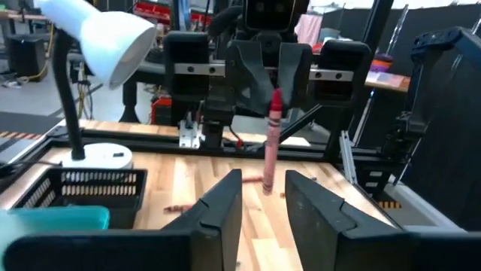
Someone facing the camera is told to glance toward the black basket at pixel (x=110, y=188). With 12 o'clock straight ahead, should they glance nearer 9 o'clock or 3 o'clock?
Answer:
3 o'clock
If the black basket at pixel (x=110, y=188) is the target, which direction of camera turn would correct the aim, right or left?
Answer:
left
